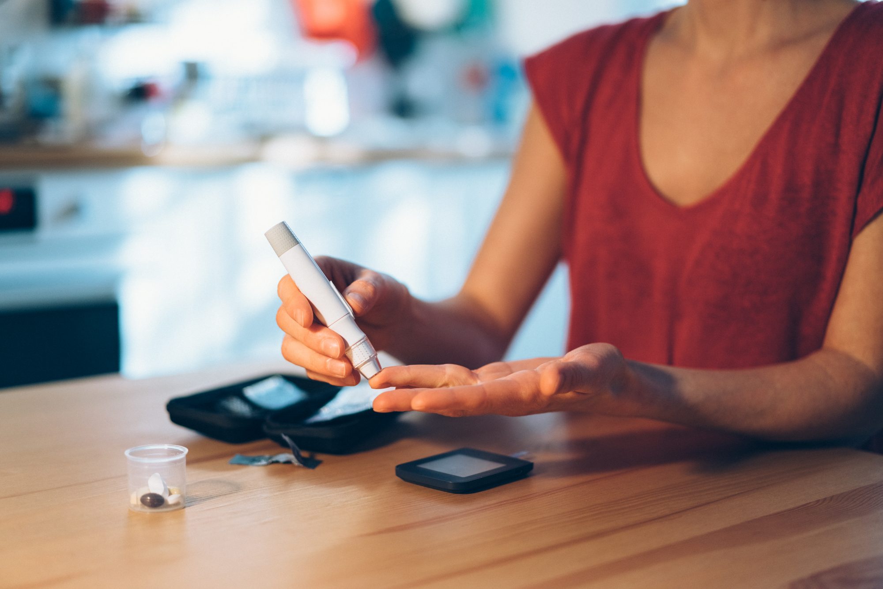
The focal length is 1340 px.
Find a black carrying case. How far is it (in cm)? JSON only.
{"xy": [277, 420], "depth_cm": 91.3}
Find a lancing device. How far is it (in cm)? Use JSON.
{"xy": [322, 296], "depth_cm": 86.4}
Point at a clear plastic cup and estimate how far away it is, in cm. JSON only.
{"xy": [157, 477], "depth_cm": 78.6}
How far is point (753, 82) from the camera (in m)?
1.130
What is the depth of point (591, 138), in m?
1.228
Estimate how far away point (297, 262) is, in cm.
85.9
